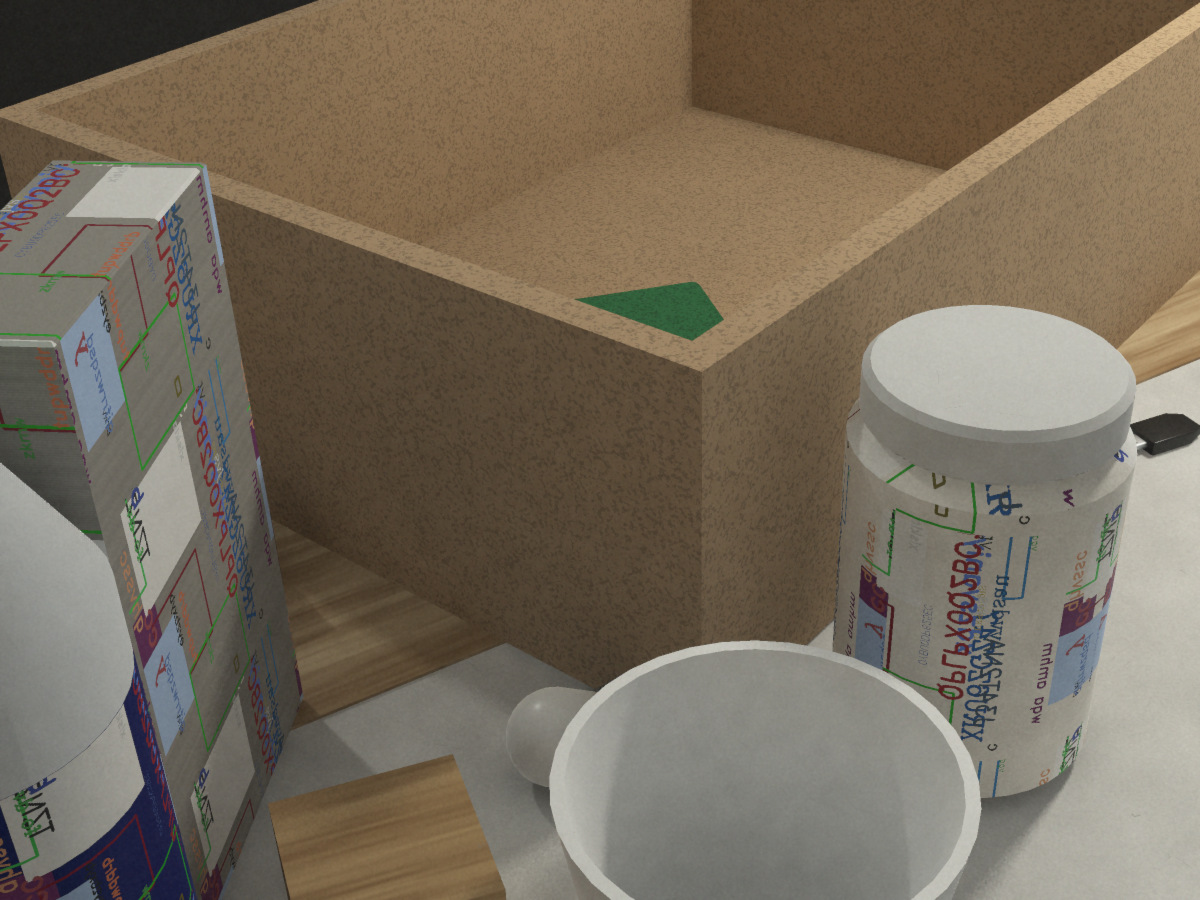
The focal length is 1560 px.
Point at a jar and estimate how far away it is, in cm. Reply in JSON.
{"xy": [987, 526], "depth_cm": 36.0}
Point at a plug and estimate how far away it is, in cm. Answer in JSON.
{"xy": [1164, 432], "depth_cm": 55.1}
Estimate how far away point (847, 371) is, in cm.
42.9
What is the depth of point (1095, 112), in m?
0.51
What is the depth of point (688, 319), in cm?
56.2
